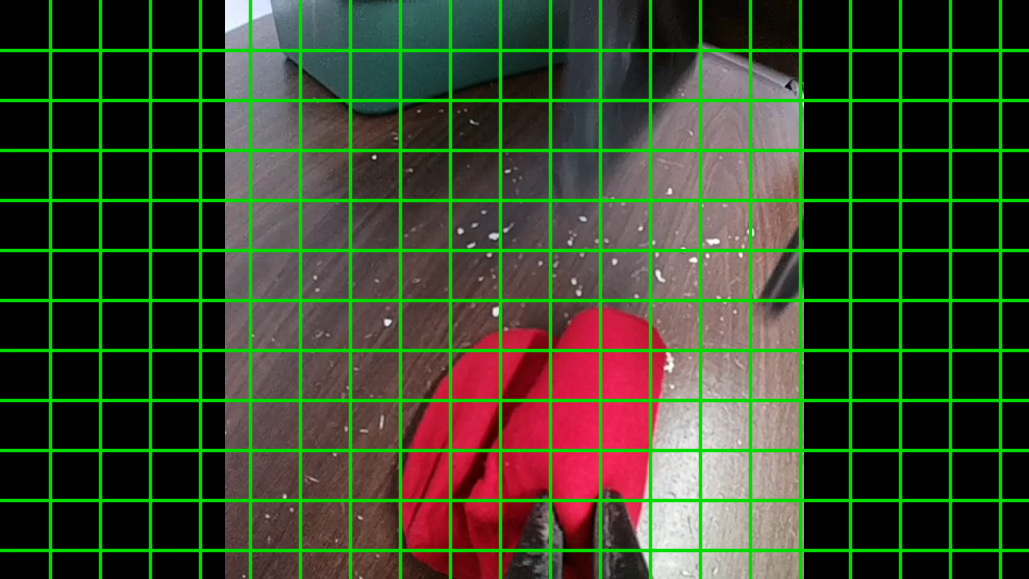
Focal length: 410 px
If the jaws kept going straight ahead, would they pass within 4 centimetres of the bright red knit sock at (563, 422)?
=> yes
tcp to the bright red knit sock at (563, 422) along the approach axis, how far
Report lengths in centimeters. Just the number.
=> 0.9
